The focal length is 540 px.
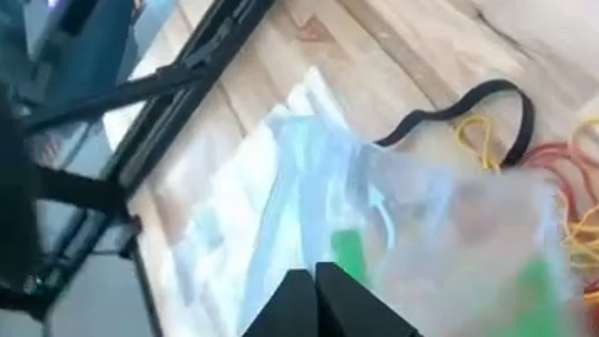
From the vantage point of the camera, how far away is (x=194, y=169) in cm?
63.5

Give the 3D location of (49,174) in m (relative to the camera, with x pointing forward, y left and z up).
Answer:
(0.647, 0.309, -0.007)

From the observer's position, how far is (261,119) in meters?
0.573

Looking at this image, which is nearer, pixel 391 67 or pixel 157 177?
pixel 391 67

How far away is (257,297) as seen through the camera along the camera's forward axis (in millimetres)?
506

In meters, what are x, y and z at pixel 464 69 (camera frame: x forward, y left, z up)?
(0.421, -0.123, 0.074)

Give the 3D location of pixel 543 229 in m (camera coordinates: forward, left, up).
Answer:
(0.347, -0.151, -0.038)

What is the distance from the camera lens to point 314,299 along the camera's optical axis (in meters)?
0.086

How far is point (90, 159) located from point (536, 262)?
2.026 ft

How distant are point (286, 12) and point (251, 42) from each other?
0.056m

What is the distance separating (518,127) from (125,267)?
1.687 feet

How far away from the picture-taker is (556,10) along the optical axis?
383 millimetres

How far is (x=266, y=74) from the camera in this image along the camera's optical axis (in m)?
0.585

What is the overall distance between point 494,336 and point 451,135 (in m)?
0.150

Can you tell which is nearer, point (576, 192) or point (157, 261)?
point (576, 192)

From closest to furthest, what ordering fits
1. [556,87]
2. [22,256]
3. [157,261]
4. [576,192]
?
[22,256] < [576,192] < [556,87] < [157,261]

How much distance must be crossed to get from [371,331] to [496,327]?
29.0 cm

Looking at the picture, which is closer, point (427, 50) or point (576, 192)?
point (576, 192)

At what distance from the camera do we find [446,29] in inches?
17.35

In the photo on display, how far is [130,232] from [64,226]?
200mm

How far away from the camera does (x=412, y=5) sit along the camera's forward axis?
0.471 m

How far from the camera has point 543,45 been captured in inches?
15.07

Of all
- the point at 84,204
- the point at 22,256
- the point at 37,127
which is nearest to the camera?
the point at 22,256
